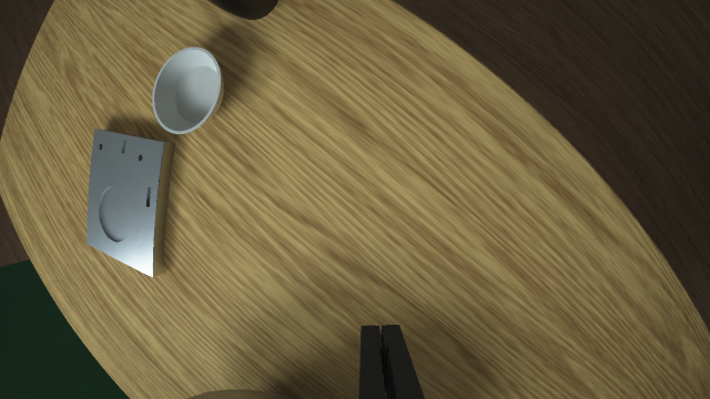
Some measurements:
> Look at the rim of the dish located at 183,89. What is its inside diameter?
6.3 centimetres
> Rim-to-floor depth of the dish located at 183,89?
1.8 centimetres
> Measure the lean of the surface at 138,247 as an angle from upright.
90 degrees
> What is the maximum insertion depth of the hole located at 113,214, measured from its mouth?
0.3 centimetres
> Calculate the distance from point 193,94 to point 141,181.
8.6 centimetres
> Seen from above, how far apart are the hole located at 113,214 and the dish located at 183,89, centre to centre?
13.9 centimetres
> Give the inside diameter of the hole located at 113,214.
5.2 centimetres
